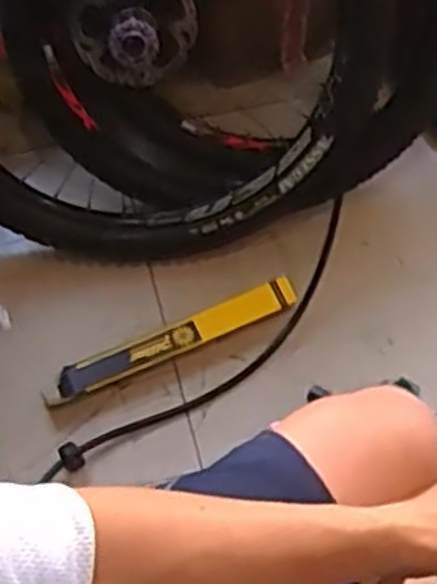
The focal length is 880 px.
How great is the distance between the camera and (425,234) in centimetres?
136.3

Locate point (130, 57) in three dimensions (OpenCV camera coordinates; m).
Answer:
(-0.116, -0.311, 1.139)

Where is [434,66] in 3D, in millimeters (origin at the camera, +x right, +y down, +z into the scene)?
(310, -323, 1252)

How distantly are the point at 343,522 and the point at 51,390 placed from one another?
2.454ft

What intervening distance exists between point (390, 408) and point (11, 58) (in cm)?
91.2

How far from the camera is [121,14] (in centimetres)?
114.9

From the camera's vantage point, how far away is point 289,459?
0.642 meters

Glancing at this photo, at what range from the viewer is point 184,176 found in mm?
1378

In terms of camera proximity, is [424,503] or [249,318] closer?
[424,503]

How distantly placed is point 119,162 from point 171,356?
0.330m

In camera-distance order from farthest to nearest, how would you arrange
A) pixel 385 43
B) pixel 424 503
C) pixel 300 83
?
pixel 300 83, pixel 385 43, pixel 424 503

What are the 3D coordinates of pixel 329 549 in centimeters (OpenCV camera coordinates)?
(6.4, 15.0, 54.3)

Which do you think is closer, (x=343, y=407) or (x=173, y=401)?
(x=343, y=407)

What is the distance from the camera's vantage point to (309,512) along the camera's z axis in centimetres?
55.6

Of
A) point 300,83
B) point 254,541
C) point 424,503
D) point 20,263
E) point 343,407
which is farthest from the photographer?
point 300,83

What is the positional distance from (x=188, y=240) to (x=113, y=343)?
0.190 m

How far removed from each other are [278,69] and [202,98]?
144 millimetres

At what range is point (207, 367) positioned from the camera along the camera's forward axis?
126.2 cm

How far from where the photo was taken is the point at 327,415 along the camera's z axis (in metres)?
0.673

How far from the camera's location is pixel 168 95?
1519 mm

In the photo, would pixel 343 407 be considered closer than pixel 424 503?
No

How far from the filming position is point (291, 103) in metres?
1.514

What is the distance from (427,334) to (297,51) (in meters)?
0.505
